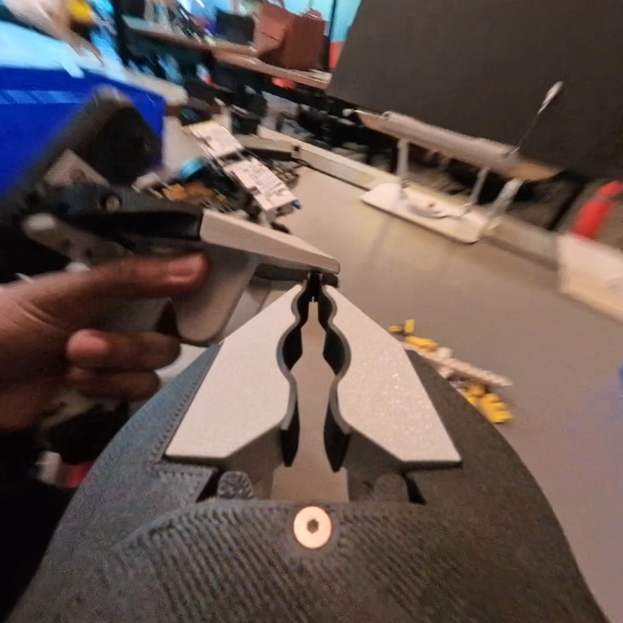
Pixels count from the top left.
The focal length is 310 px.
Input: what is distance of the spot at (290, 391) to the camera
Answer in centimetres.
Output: 8.0 centimetres
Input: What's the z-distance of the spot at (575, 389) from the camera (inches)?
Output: 11.9 inches
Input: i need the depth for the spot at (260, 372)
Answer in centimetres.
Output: 8.5 centimetres
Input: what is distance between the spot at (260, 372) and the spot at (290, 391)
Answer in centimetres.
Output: 1.1 centimetres
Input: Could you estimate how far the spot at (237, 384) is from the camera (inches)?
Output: 3.2 inches
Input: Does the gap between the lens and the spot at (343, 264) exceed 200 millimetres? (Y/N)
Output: Y
